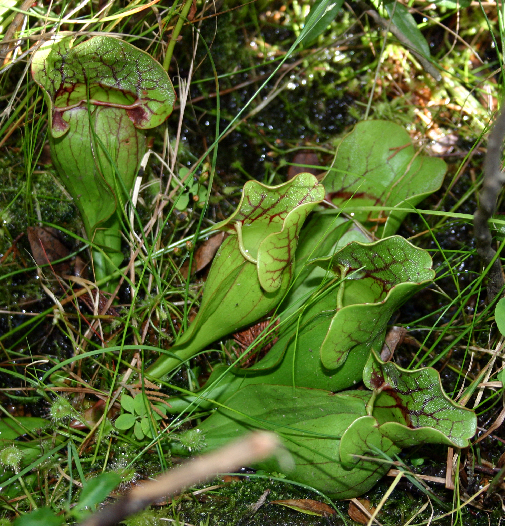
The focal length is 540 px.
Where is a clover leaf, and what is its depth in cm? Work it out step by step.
Pixel: (137, 416)
Endpoints: (121, 404), (152, 432)
Size in pixels = sqrt((152 - 121)^2 + (432 - 404)^2) = 42 px
True size ≈ 2.2 cm
Distance from the camera = focal length * true size / size in pixels = 540 * 2.2 / 42 = 28.3 cm
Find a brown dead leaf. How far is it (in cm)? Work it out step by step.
Pixel: (306, 506)
Endpoints: (270, 500), (334, 511)
Size in pixels = sqrt((334 - 270)^2 + (511 - 500)^2) = 65 px
True size ≈ 3.3 cm
Distance from the camera = focal length * true size / size in pixels = 540 * 3.3 / 65 = 27.4 cm
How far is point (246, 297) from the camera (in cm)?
27.2
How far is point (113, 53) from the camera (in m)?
0.264
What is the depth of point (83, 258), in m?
0.338
